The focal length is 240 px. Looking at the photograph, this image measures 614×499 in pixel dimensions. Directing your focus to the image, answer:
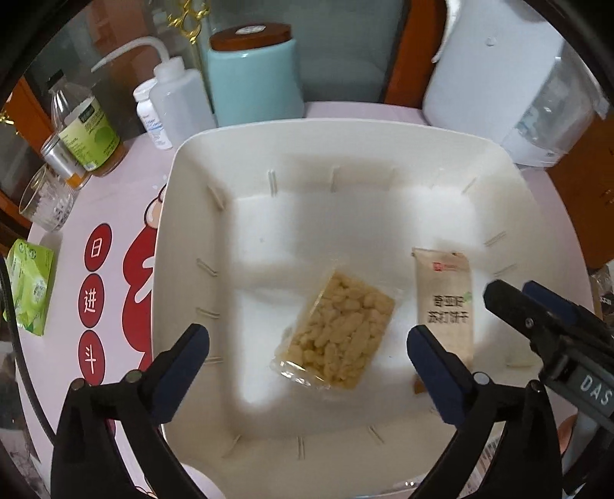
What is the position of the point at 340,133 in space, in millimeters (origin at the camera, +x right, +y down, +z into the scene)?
(28, -100, 167)

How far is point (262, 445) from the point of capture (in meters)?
0.146

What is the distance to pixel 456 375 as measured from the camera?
63 millimetres

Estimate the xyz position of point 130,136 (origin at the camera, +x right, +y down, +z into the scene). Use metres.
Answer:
(-0.293, -0.207, 0.273)

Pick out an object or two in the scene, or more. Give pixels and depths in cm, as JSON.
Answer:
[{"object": "white bin", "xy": [192, 184], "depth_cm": 16.1}]

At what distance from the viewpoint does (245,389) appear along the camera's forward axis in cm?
16.8

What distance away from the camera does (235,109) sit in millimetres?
211

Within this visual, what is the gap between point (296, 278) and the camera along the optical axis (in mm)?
202

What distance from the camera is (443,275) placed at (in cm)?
19.1

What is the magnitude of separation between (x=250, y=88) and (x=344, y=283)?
207mm

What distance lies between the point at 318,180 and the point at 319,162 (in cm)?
2.4

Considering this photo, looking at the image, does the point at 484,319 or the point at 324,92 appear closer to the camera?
the point at 484,319

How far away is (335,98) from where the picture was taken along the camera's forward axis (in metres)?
0.335

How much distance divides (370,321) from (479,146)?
0.683 ft

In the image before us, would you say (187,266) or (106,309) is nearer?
(187,266)

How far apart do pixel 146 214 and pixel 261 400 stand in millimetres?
230

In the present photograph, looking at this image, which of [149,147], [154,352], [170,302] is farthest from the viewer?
[149,147]

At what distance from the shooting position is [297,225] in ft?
0.717
